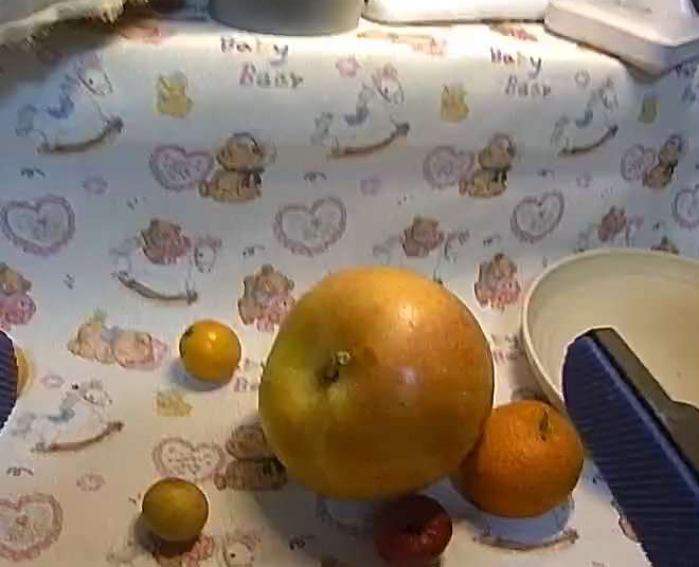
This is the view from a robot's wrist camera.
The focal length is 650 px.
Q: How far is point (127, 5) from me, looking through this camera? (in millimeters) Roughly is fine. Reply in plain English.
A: From where the picture was taken, point (127, 5) is about 286 mm away.
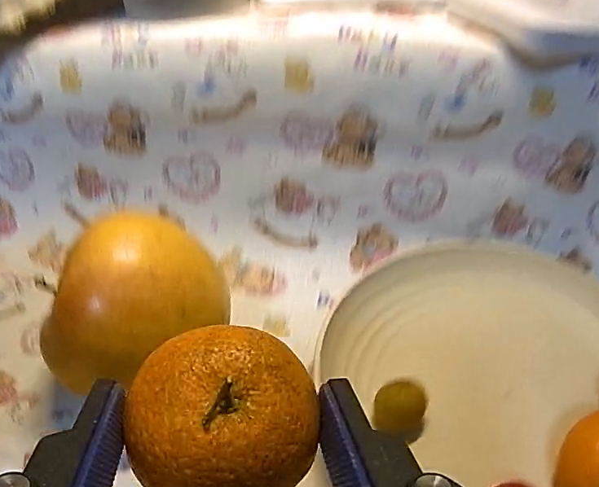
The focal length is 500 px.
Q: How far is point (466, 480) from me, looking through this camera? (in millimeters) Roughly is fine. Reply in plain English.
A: From where the picture was taken, point (466, 480) is about 189 mm away.
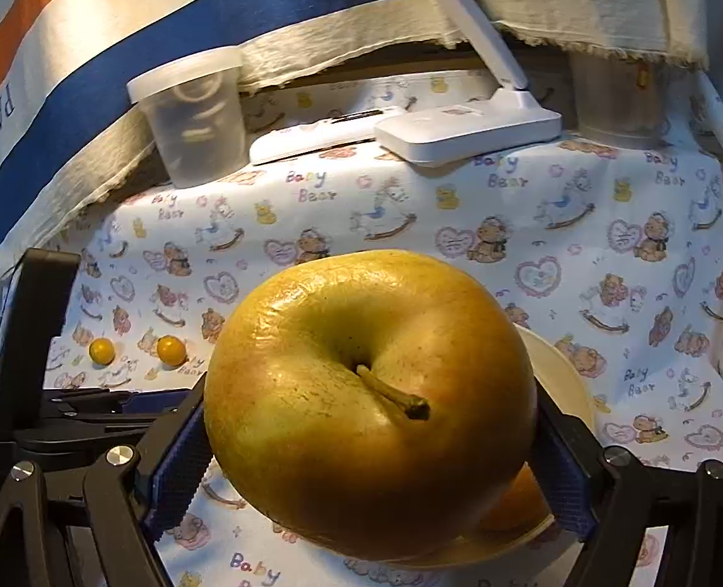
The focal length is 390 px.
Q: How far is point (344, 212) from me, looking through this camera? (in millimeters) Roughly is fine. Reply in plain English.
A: From where the picture was taken, point (344, 212) is about 269 mm away.
